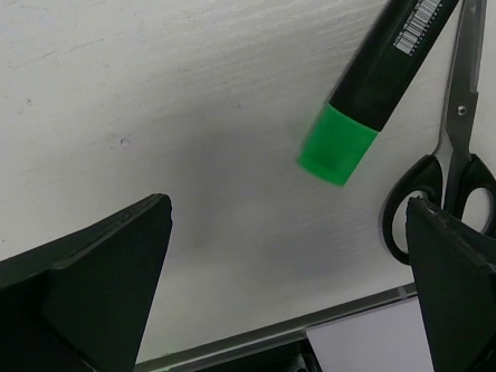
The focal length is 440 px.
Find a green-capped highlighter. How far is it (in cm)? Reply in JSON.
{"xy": [398, 43], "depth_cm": 17.9}
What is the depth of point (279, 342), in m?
0.260
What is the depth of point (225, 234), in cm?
22.6
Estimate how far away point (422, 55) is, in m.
0.184
